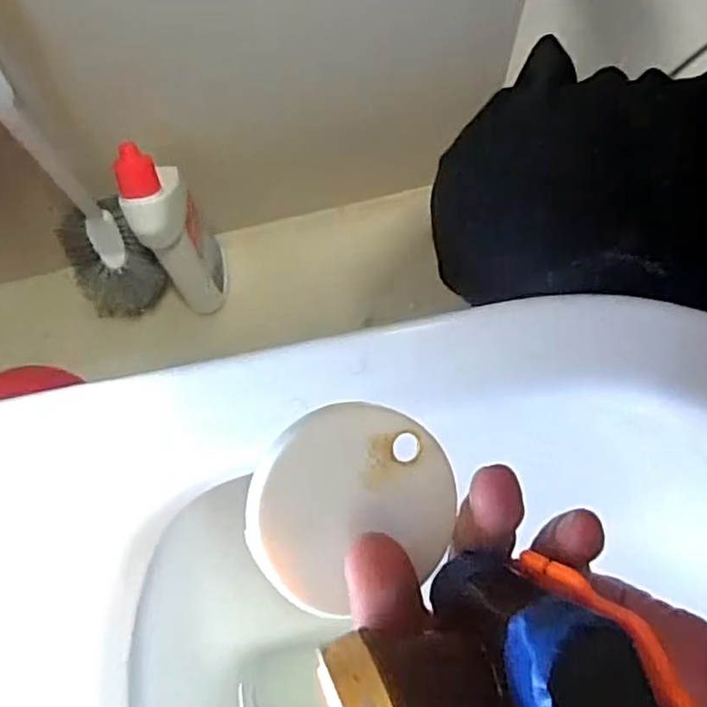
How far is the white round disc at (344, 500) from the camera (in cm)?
19.5
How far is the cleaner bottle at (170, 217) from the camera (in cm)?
63.1
